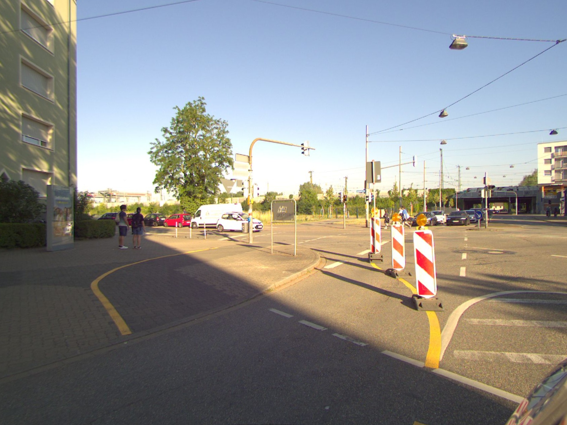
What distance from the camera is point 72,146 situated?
23561 millimetres

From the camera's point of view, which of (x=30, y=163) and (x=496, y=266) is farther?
(x=30, y=163)

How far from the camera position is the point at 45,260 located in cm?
1001

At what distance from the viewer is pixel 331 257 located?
1149cm

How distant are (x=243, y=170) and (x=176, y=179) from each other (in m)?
28.2

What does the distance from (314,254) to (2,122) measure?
56.1 feet

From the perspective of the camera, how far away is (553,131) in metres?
32.3

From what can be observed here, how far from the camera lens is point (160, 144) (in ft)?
155

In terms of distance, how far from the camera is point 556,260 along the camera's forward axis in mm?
9919

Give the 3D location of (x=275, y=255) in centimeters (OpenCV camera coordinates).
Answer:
(-26, 132, 1113)

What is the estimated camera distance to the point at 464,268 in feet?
29.9

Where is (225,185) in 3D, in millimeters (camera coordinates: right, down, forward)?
(-2888, -1311, 17494)

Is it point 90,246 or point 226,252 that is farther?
point 90,246

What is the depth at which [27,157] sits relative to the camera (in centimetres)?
1888

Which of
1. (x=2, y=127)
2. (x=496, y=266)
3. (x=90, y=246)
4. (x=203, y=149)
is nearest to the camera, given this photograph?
(x=496, y=266)

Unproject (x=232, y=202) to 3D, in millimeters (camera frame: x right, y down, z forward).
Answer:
(-5108, -947, 34466)

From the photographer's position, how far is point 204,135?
147ft

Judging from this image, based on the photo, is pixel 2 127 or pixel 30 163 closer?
pixel 2 127

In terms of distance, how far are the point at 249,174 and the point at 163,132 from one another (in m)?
29.9

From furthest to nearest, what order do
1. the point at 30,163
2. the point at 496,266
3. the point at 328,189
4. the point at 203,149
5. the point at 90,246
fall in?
the point at 328,189 → the point at 203,149 → the point at 30,163 → the point at 90,246 → the point at 496,266

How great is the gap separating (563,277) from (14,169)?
897 inches

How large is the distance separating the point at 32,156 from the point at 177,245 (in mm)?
11565

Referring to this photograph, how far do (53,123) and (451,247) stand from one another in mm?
23099
